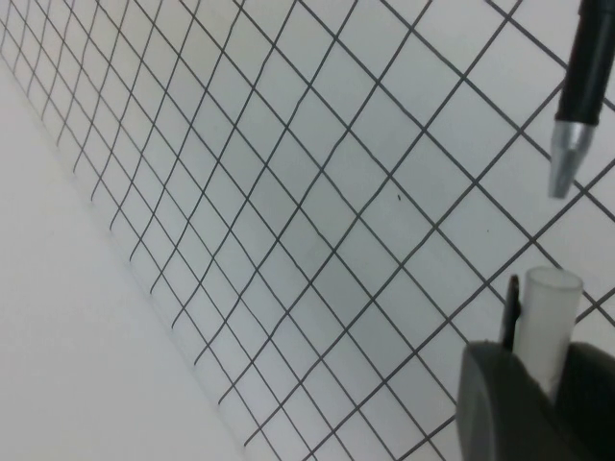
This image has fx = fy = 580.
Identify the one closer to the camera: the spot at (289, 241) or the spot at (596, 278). The spot at (596, 278)
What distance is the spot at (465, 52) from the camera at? 356 millimeters
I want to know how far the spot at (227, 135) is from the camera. 519 millimeters
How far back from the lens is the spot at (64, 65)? 671 millimeters
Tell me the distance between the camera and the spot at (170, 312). 628 millimeters
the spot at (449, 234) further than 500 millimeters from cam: No
